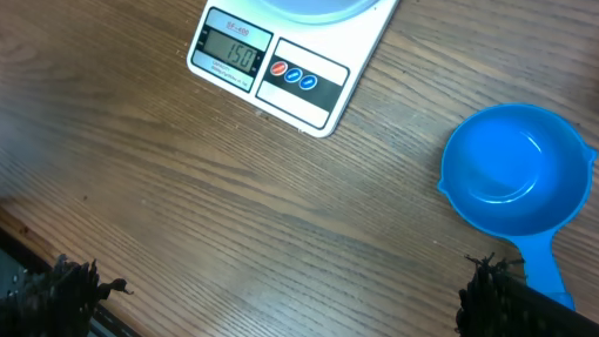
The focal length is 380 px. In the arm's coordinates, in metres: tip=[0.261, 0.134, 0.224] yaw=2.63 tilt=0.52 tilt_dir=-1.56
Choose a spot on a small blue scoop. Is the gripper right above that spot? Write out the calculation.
Small blue scoop: pixel (517, 170)
Going straight down, the gripper lands at: (363, 190)
Offset right in the image ≈ 0.114 m
Offset up in the image ≈ 0.019 m
Image right, in the arm's axes = (cos(yaw), sin(yaw)) = (cos(2.63), sin(2.63)) = (-0.872, 0.490)
Image up, in the arm's axes = (-sin(yaw), cos(yaw)) = (-0.490, -0.872)
Move = offset right · image right + offset up · image up = 0.114 · (-0.872, 0.490) + 0.019 · (-0.490, -0.872) = (-0.109, 0.039) m
New position = tip + move = (0.261, 0.134) + (-0.109, 0.039) = (0.152, 0.173) m
Length of the move = √((-0.109)² + 0.039²) = 0.116 m
Lined up (within 0.02 m)? 0.116 ≥ 0.02, so no
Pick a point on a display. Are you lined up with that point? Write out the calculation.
Display: pixel (222, 47)
Going straight down, the gripper lands at: (363, 190)
Offset right in the image ≈ -0.125 m
Offset up in the image ≈ 0.126 m
Image right, in the arm's axes = (cos(yaw), sin(yaw)) = (cos(2.63), sin(2.63)) = (-0.872, 0.490)
Image up, in the arm's axes = (-sin(yaw), cos(yaw)) = (-0.490, -0.872)
Move = offset right · image right + offset up · image up = -0.125 · (-0.872, 0.490) + 0.126 · (-0.490, -0.872) = (0.047, -0.171) m
New position = tip + move = (0.261, 0.134) + (0.047, -0.171) = (0.308, -0.037) m
Length of the move = √(0.047² + (-0.171)²) = 0.177 m
Lined up (within 0.02 m)? 0.177 ≥ 0.02, so no
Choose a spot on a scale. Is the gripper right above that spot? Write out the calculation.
Scale: pixel (282, 48)
Going straight down, the gripper lands at: (363, 190)
Offset right in the image ≈ -0.066 m
Offset up in the image ≈ 0.120 m
Image right, in the arm's axes = (cos(yaw), sin(yaw)) = (cos(2.63), sin(2.63)) = (-0.872, 0.490)
Image up, in the arm's axes = (-sin(yaw), cos(yaw)) = (-0.490, -0.872)
Move = offset right · image right + offset up · image up = -0.066 · (-0.872, 0.490) + 0.120 · (-0.490, -0.872) = (-0.001, -0.137) m
New position = tip + move = (0.261, 0.134) + (-0.001, -0.137) = (0.260, -0.003) m
Length of the move = √((-0.001)² + (-0.137)²) = 0.137 m
Lined up (within 0.02 m)? 0.137 ≥ 0.02, so no
